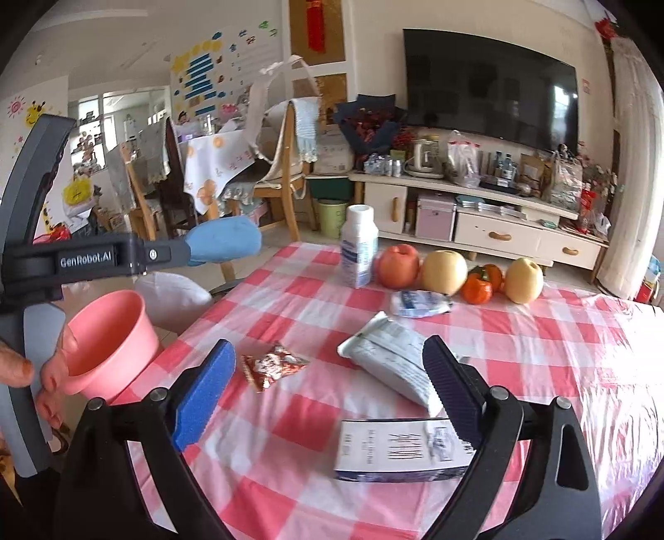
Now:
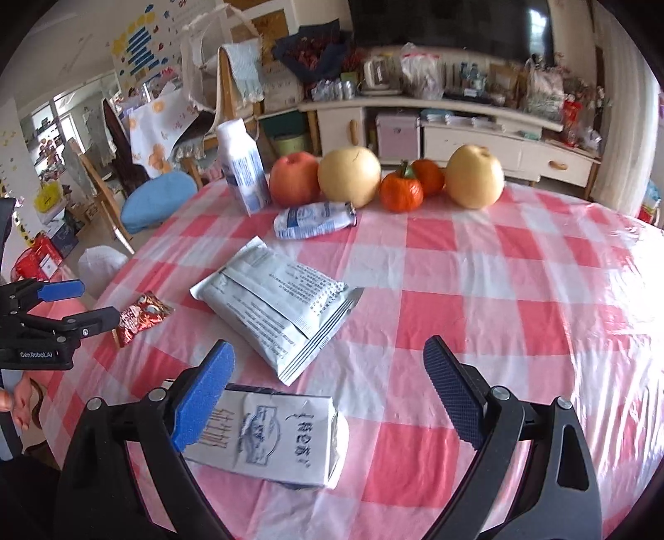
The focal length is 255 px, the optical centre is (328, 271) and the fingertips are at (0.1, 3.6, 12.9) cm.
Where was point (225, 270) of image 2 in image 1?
[365, 336]
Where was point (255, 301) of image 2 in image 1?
[406, 362]
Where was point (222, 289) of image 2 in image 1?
[372, 351]
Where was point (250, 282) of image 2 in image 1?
[397, 348]
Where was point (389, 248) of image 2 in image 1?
[472, 330]
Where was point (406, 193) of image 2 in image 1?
[483, 292]
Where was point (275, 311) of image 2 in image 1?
[422, 370]
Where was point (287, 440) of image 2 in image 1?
[457, 444]
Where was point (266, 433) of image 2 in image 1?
[444, 442]
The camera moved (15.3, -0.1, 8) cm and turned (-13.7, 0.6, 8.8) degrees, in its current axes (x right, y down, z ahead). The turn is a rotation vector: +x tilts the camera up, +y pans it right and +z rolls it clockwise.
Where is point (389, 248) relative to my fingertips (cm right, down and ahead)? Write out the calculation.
In image 1: (472, 330)
Lens distortion: too large to triangulate
Depth ≈ 25.5 cm
Right of the camera = (x − centre x) × depth / focal length = (389 − 328) × 25.5 / 255 = 6.1 cm
Down from the camera = (y − centre y) × depth / focal length = (248 − 271) × 25.5 / 255 = -2.3 cm
Offset = (right, down, depth) − fingertips = (6.1, -2.3, 25.5) − (0.1, 3.6, 12.9) = (6.0, -5.9, 12.6) cm
Between the fingers? no
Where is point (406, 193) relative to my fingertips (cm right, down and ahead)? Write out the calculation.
In image 1: (483, 292)
Lens distortion: too large to triangulate
Depth ≈ 27.2 cm
Right of the camera ≈ 8.9 cm
Down from the camera ≈ -8.8 cm
Offset = (right, down, depth) − fingertips = (8.9, -8.8, 27.2) − (0.1, 3.6, 12.9) = (8.8, -12.4, 14.3) cm
Between the fingers? no
